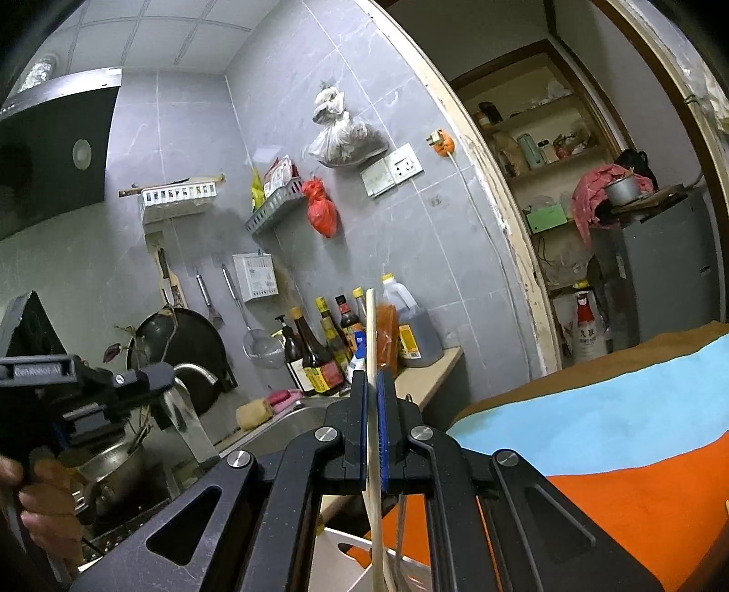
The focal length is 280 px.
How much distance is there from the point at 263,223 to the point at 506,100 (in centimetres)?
182.8

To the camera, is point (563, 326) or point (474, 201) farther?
point (563, 326)

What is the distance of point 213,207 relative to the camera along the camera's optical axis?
0.842m

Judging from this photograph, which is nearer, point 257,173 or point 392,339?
point 392,339

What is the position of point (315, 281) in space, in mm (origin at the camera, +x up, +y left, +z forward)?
(88, 178, 959)

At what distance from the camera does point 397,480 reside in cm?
6.4

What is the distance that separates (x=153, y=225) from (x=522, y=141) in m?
2.033

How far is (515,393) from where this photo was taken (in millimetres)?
382

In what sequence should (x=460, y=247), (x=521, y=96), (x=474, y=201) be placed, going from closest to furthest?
(x=474, y=201), (x=460, y=247), (x=521, y=96)

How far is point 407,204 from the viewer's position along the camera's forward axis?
2.255 feet

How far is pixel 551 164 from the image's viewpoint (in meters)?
1.310

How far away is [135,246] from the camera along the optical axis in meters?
0.609

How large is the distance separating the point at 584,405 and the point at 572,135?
1881mm

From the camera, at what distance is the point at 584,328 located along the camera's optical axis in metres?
1.186

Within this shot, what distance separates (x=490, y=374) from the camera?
27.14 inches

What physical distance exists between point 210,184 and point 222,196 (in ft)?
0.520

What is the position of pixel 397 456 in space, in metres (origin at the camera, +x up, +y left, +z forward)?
(-0.042, -0.009, 0.071)

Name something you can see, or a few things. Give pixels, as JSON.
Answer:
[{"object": "table", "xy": [638, 437]}, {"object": "pot", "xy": [109, 469]}, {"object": "pale wooden chopstick", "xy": [371, 337]}, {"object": "white utensil holder", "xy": [346, 553]}]
